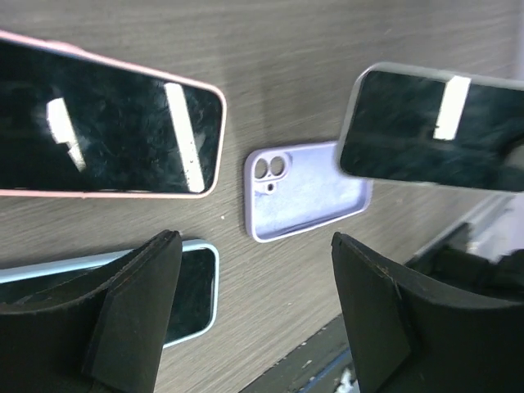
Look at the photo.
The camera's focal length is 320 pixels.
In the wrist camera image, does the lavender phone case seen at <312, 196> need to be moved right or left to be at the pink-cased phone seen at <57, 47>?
left
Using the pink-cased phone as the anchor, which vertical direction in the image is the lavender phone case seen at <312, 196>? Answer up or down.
down
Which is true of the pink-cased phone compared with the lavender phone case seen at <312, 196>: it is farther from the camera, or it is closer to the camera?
closer
